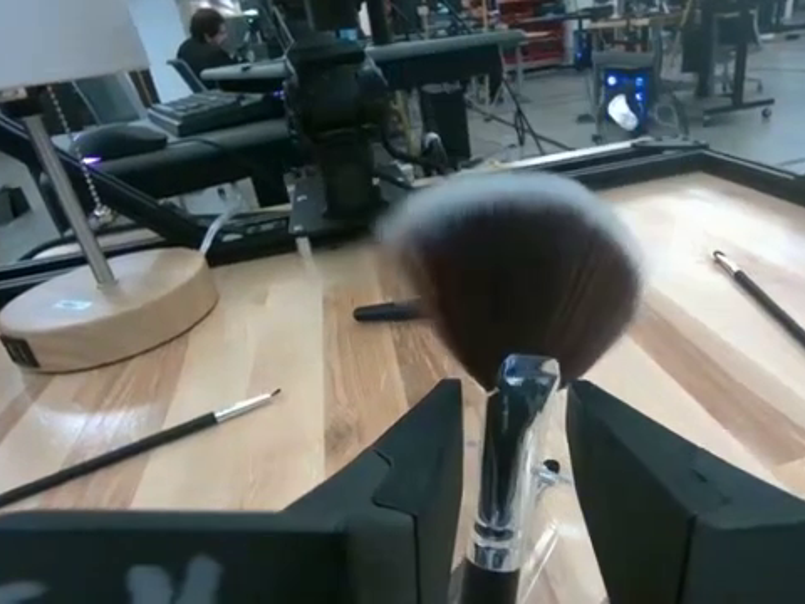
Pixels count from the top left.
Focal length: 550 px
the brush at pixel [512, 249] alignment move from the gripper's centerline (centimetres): left by 0, up by 3
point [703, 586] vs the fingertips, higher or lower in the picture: lower
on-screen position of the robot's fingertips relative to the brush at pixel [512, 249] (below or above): below
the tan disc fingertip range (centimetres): 35
